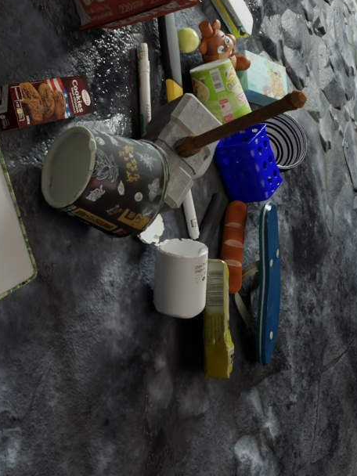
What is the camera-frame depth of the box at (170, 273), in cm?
105.0
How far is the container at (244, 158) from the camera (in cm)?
126.7
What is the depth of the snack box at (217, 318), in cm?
112.3
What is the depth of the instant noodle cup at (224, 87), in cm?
119.3
